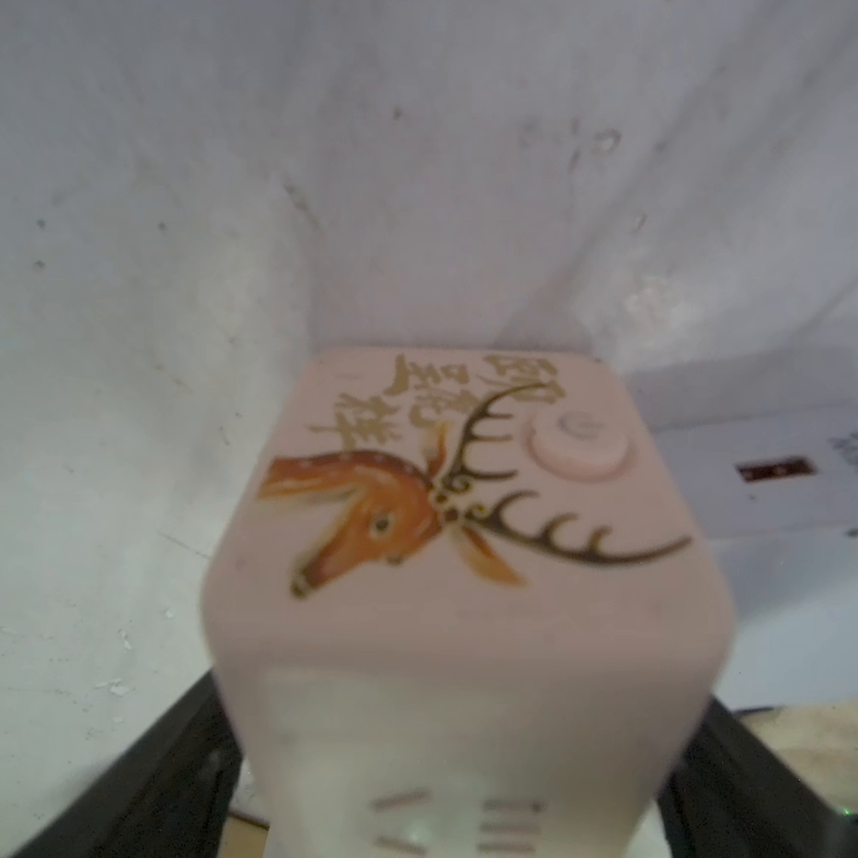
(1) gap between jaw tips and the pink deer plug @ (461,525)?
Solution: Roughly 5.2 cm.
